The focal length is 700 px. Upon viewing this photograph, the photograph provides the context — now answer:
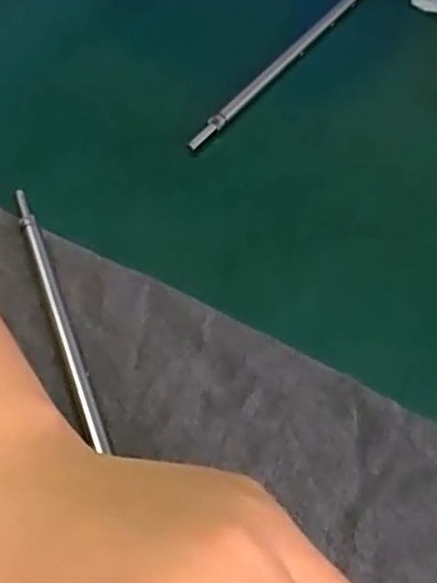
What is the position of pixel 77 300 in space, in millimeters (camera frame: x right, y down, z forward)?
(-54, 3, 264)

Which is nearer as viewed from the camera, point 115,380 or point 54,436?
point 54,436

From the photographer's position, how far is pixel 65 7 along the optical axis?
548 mm

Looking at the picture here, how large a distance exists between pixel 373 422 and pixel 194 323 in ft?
0.228

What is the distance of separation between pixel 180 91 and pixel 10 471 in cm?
47.8

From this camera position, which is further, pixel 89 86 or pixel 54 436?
pixel 89 86

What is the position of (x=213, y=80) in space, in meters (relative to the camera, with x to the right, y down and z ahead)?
(-0.005, -0.182, 0.590)

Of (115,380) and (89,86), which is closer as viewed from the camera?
(115,380)

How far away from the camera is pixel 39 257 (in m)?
0.274

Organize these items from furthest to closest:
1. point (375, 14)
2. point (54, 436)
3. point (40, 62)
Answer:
point (40, 62) → point (375, 14) → point (54, 436)

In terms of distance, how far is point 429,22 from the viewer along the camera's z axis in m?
0.425

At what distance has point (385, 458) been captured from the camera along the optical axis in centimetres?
21.4

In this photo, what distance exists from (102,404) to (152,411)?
1.8 centimetres

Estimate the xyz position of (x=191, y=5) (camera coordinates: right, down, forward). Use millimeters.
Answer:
(-23, -236, 557)

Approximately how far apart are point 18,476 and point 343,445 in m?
0.099

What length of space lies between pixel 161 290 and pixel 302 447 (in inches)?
3.11

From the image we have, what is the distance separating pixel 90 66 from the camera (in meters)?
0.588

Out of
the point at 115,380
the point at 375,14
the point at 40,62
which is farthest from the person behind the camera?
the point at 40,62

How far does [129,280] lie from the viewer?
26.5 centimetres

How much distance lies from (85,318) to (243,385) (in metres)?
0.066

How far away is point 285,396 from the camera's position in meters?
0.231

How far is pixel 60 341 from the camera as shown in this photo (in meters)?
0.245

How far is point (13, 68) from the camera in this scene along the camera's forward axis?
22.68 inches
